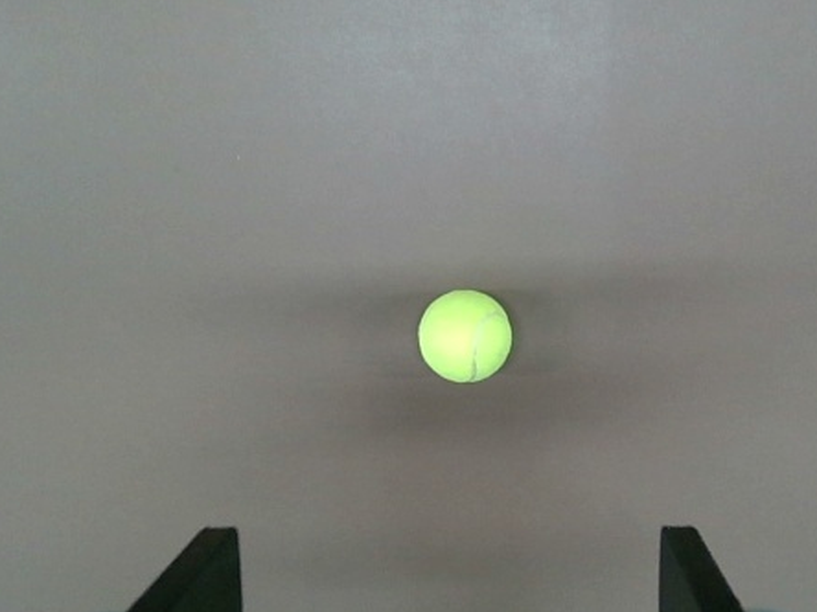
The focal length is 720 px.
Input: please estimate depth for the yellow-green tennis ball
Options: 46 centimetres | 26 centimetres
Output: 46 centimetres
